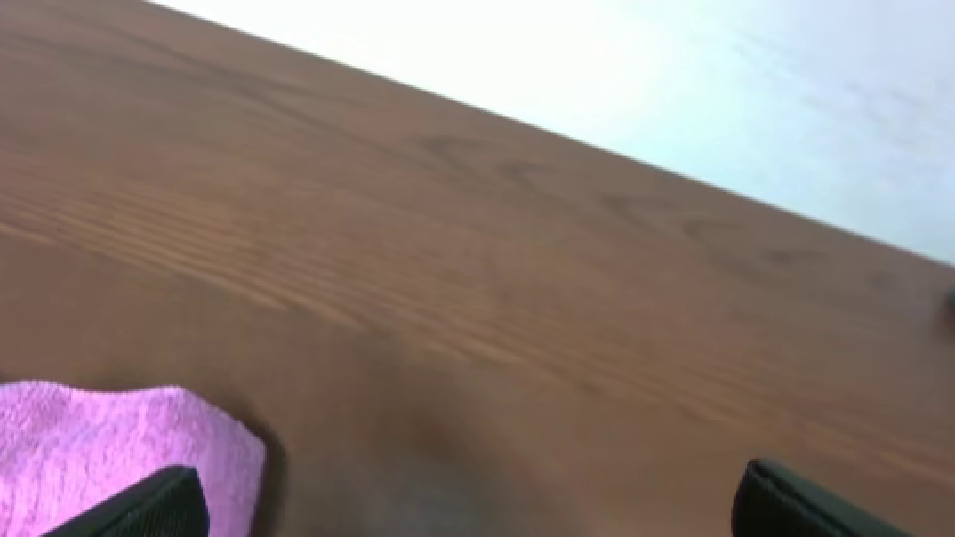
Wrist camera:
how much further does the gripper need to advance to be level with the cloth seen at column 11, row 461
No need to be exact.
10 cm from the fingertips.
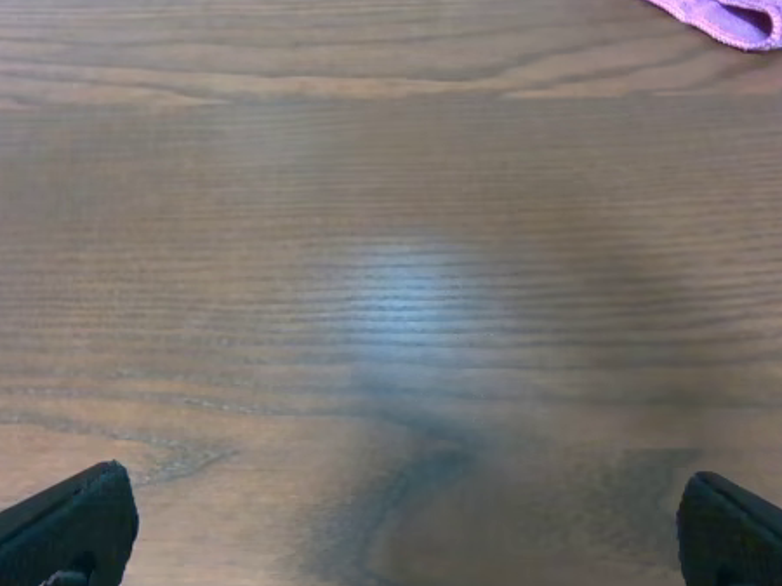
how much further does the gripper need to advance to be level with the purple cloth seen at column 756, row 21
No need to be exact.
27 cm from the fingertips.
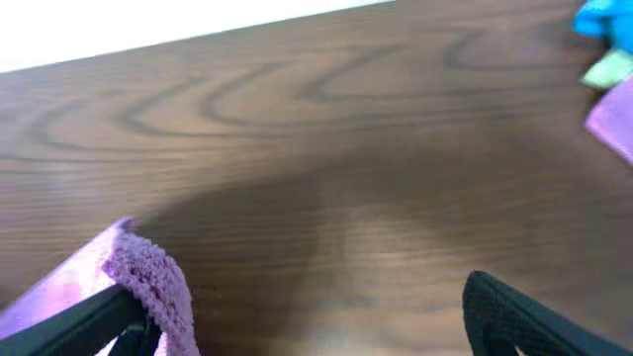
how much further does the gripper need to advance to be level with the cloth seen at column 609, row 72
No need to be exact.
19 cm from the fingertips.
